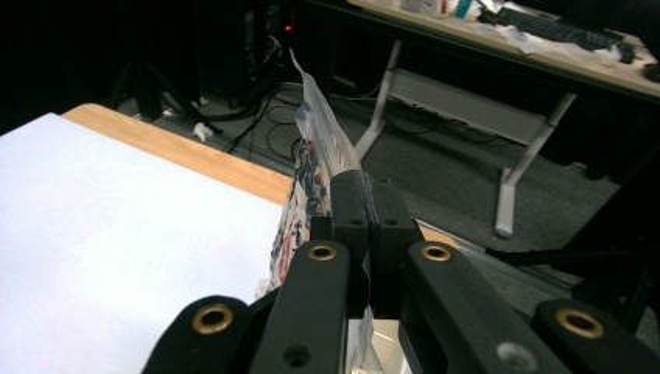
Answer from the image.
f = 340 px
Question: Find the distance between the surface at (396,108) and the camera. Answer in inches. Roughly is fine. Just the number.
Answer: 79

Question: Tell me which of the surface at (463,217) and the surface at (366,236) is more distant from the lens.
Answer: surface at (463,217)

Question: Is the surface at (422,170) at a shallower depth than the surface at (324,278)? Answer yes or no.
Answer: no

